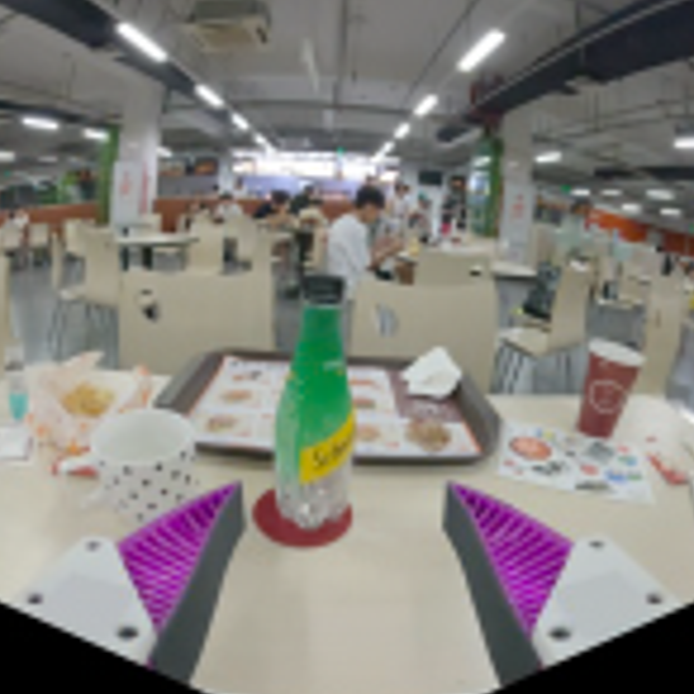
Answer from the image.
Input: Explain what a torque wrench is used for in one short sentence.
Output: A torque wrench is used to tighten a bolt or nut to a specific torque.
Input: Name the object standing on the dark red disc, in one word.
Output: Bottle
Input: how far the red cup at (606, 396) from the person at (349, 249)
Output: 2.156m.
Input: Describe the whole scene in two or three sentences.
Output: A two-jawed gripper with purple ribbed inner faces reaches over a pale table holding a green bottle with a yellow label, a spotted mug, a dark red cup and a brown tray with a paper liner and a crumpled white napkin. Behind the table, pale chairs and more tables fill a large dining hall where several people are seated. Rows of bright strip lights hang from the ceiling.
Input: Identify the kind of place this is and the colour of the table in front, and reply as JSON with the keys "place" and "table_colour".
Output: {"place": "cafeteria or food court", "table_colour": "cream"}
